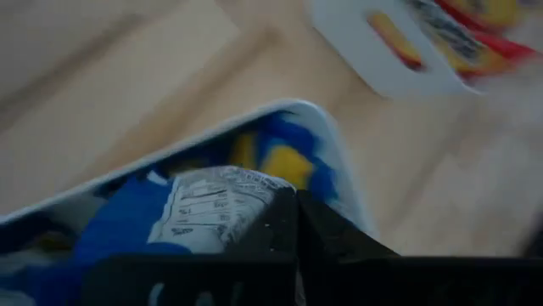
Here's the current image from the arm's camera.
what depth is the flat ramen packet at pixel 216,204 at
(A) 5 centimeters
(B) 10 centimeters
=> (B)
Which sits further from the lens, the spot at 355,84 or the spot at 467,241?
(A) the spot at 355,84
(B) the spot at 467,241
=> (B)
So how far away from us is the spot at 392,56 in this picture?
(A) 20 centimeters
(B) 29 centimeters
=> (A)
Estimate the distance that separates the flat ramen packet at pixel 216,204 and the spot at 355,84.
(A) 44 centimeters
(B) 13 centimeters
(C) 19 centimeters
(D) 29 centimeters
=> (C)
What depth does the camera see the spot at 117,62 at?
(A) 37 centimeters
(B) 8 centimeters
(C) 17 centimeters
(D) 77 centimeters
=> (C)
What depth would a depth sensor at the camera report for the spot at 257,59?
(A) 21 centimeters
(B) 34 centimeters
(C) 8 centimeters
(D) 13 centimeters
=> (A)
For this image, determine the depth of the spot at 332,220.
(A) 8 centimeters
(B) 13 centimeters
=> (A)
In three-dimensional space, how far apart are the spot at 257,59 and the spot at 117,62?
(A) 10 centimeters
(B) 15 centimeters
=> (A)
